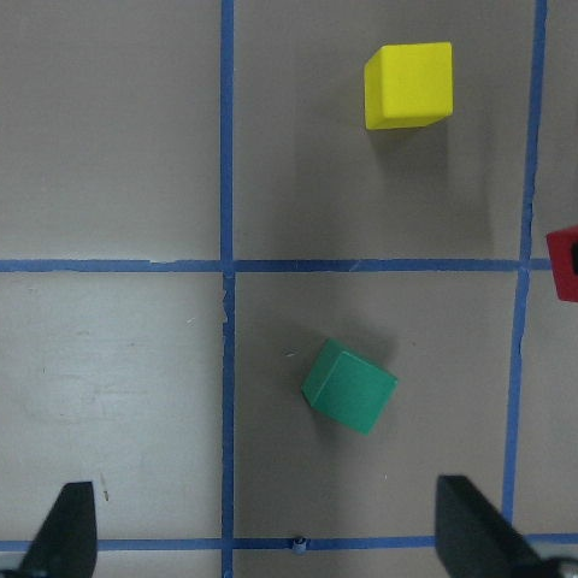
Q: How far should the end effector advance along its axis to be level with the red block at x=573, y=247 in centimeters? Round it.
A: 21 cm.
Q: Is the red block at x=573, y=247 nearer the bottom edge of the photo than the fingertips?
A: No.
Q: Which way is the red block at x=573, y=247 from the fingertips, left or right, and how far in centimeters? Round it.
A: Right by 21 cm.
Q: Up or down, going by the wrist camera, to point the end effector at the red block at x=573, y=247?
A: Up.
